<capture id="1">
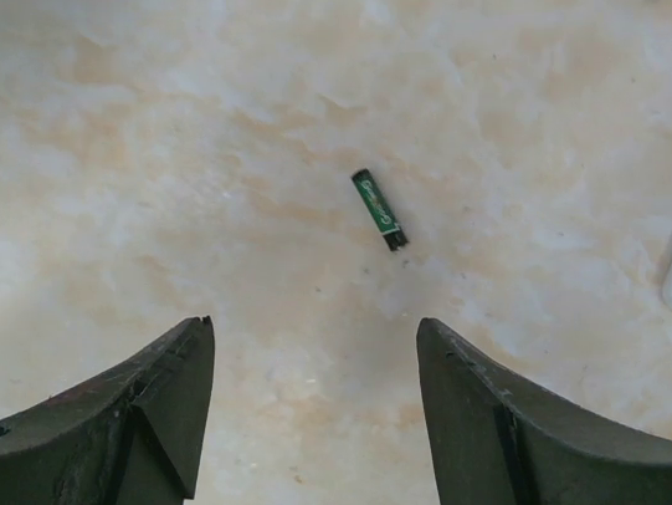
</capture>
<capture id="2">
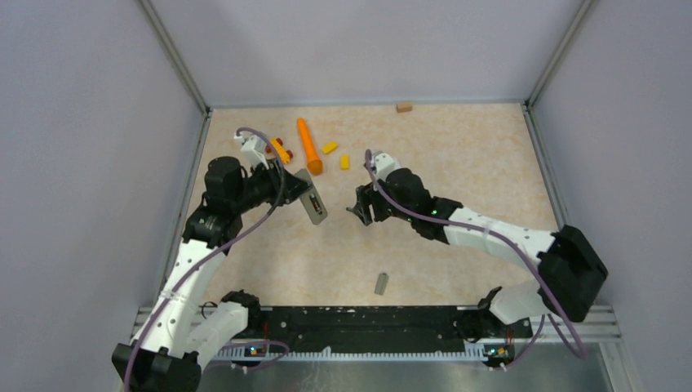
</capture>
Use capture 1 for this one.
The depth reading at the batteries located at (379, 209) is 0.26 meters.
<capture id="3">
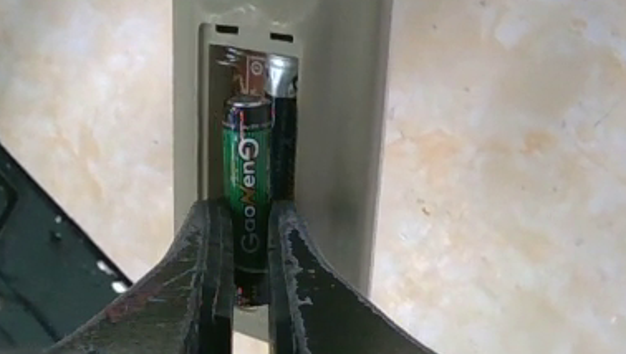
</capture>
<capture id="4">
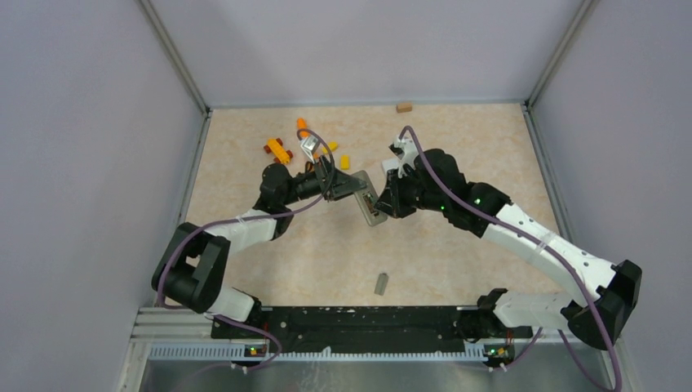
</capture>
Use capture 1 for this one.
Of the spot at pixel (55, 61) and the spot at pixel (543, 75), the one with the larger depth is the spot at pixel (55, 61).
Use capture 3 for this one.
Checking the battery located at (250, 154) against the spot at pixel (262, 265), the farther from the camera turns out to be the battery located at (250, 154).
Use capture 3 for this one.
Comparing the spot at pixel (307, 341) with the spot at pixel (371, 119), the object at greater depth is the spot at pixel (371, 119).
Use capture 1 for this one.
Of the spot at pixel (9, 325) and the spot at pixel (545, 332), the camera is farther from the spot at pixel (9, 325).
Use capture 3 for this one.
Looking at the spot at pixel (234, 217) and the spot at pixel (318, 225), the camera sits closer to the spot at pixel (234, 217).
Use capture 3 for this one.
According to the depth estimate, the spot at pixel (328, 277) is 0.10 meters from the camera.
